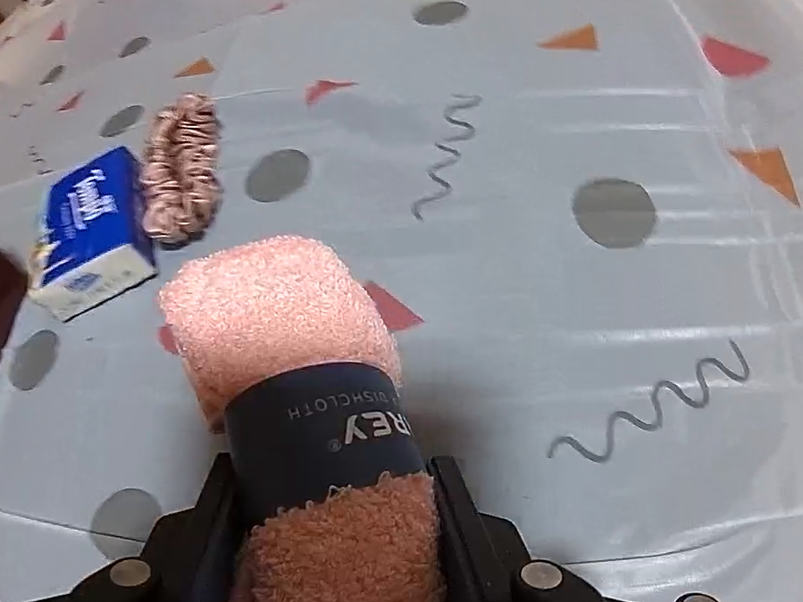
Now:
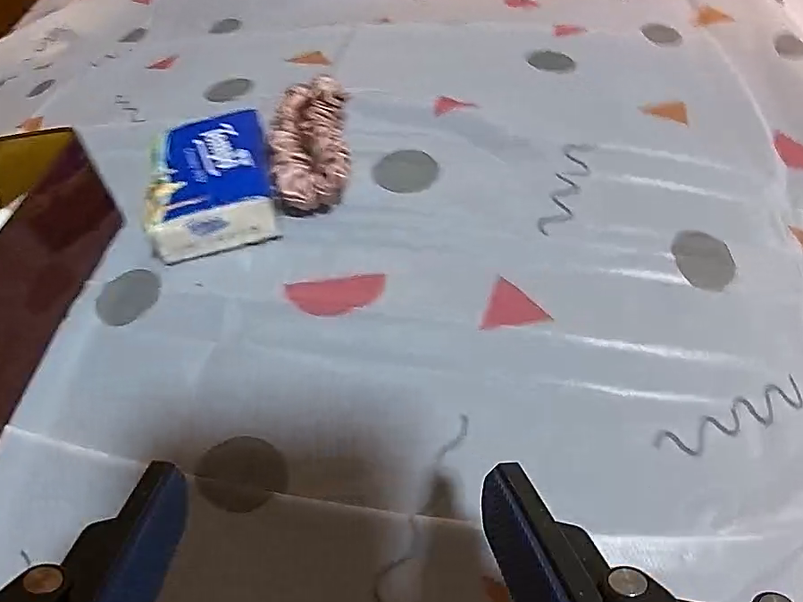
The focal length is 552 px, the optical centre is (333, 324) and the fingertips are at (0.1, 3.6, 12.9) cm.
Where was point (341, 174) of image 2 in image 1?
[199, 199]
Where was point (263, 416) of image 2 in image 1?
[143, 466]
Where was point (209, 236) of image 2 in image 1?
[88, 290]
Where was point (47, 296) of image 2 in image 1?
out of view
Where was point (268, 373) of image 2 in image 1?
[145, 422]
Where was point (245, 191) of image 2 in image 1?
[108, 240]
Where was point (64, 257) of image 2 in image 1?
out of view
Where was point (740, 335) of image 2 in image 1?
[665, 298]
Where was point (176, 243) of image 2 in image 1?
[61, 303]
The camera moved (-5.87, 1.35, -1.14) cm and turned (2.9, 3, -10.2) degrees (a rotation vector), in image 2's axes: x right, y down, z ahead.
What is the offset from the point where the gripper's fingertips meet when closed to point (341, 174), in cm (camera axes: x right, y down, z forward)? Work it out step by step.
Match in image 1: (199, 199)
Lens distortion: small
With the camera's turn undone = (199, 199) rotated by (-2.9, -3, 10.2) degrees = (192, 202)
Shift in x = 192 - 341 = -149 px
Pixels from centre = 192 - 333 = -141 px
Depth = (focal length × move right - pixels from centre × move ahead) / shift = (552 × (-5.87) - (-141) × (-1.14)) / (-149) = (-3240.24 - 160.74) / (-149) = -3400.98 / (-149) = 22.8 cm
Right of the camera ≈ 0.3 cm
Down from the camera ≈ -6.4 cm
From the fingertips = (right, down, depth) - fingertips = (0.3, -6.4, 22.8) - (0.1, 3.6, 12.9) = (0.2, -10.0, 9.9) cm
Between the fingers? no
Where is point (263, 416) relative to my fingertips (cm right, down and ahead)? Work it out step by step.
Match in image 1: (143, 466)
Lens distortion: too large to triangulate
Depth by eye ≈ 18.0 cm
Right of the camera = (x - centre x) × depth / focal length = (263 - 333) × 18.0 / 552 = -2.3 cm
Down from the camera = (y - centre y) × depth / focal length = (416 - 324) × 18.0 / 552 = 3.0 cm
From the fingertips = (right, down, depth) - fingertips = (-2.3, 3.0, 18.0) - (0.1, 3.6, 12.9) = (-2.4, -0.6, 5.1) cm
Between the fingers? no
